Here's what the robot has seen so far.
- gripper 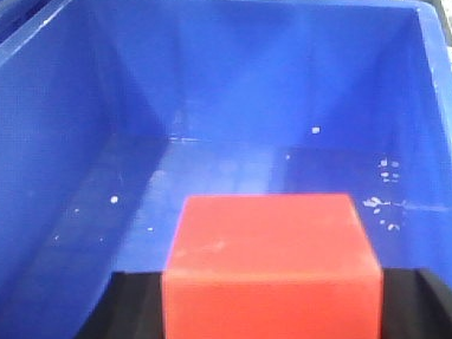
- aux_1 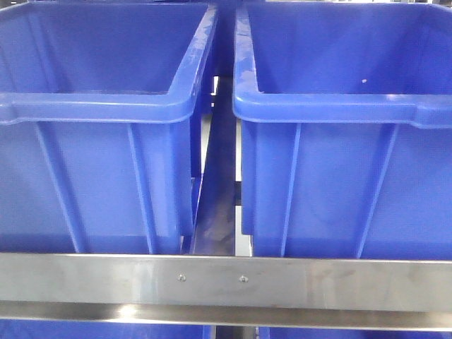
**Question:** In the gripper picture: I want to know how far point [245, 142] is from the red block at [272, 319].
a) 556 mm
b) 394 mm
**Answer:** a) 556 mm

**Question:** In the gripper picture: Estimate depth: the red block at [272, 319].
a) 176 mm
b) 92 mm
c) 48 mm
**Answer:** b) 92 mm

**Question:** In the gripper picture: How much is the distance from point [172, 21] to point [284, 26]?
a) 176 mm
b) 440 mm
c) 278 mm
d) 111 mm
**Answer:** d) 111 mm

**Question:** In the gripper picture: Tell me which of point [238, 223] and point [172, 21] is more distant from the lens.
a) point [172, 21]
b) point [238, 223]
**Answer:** a) point [172, 21]

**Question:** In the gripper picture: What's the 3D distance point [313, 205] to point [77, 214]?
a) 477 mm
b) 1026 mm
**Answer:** a) 477 mm

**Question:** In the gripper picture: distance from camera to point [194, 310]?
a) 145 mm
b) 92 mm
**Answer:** b) 92 mm

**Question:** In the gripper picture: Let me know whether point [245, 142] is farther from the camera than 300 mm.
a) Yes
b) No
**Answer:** a) Yes

